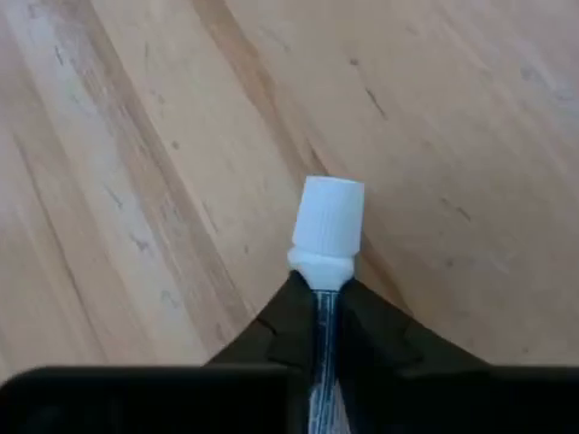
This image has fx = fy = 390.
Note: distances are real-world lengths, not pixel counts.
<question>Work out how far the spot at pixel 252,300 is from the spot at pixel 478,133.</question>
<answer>About 81 mm.</answer>
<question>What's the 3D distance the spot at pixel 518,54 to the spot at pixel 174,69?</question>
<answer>About 105 mm.</answer>
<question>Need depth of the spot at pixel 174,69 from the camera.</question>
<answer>About 136 mm.</answer>
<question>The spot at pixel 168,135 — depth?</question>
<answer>About 138 mm.</answer>
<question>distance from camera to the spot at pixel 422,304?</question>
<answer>About 105 mm.</answer>
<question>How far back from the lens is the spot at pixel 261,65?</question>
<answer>About 123 mm.</answer>
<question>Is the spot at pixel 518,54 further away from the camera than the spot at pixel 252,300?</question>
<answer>No.</answer>
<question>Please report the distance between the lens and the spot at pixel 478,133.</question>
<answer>About 98 mm.</answer>
